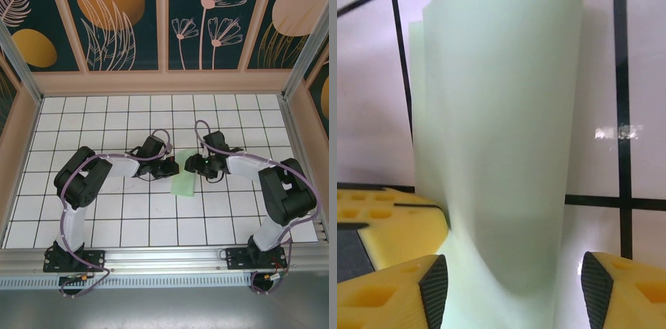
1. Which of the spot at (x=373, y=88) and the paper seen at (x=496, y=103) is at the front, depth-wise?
paper seen at (x=496, y=103)
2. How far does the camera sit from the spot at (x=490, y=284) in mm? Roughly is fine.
132
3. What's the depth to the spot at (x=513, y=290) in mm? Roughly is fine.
125
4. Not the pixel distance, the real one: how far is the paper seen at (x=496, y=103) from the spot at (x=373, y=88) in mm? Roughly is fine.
80
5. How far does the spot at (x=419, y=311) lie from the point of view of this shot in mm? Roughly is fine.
69
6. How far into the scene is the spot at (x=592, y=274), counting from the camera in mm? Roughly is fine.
81
